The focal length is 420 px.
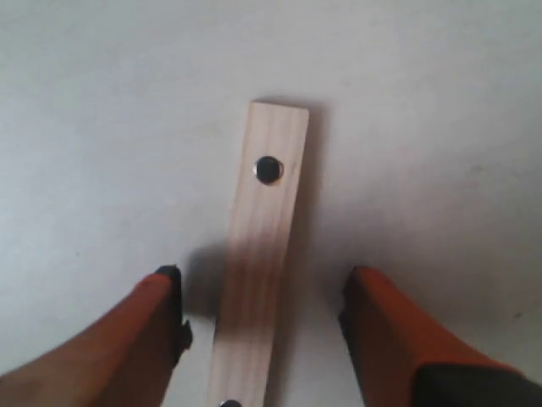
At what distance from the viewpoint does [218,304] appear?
0.130 m

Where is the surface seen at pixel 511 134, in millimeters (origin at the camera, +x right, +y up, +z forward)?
(67, 14, 116)

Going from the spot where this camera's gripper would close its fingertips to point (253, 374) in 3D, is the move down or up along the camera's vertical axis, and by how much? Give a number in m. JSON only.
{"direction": "down", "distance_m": 0.022}

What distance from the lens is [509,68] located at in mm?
114

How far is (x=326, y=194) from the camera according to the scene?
12.2 centimetres

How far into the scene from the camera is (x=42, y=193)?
0.415 ft

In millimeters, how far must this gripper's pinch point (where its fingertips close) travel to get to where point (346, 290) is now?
23

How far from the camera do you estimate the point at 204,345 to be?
0.132 metres

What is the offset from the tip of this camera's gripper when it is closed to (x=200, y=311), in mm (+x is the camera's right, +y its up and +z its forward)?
(-21, -7, 10)

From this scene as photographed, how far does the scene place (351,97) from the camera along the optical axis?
11.7 centimetres

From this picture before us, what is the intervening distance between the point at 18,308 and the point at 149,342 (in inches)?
2.83

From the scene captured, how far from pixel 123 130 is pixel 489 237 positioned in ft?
0.363

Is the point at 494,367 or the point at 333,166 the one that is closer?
the point at 494,367

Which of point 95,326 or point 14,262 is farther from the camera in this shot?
point 14,262

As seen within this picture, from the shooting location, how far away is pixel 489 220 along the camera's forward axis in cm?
12.1

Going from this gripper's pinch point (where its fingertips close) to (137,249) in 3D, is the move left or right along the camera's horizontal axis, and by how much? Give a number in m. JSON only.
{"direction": "left", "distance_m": 0.040}

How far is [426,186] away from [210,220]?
6.4 cm

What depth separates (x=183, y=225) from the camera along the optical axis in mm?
126

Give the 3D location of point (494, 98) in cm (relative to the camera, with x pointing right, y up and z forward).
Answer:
(6.1, 2.4, 11.5)

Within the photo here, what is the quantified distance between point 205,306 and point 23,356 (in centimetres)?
6.3

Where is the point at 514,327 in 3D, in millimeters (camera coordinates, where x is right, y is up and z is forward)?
(73, -42, 125)

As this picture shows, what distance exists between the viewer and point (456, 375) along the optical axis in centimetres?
6.8

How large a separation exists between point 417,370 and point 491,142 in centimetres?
7.3

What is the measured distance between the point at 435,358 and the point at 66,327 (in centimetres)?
11.2

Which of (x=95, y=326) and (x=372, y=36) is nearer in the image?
(x=95, y=326)
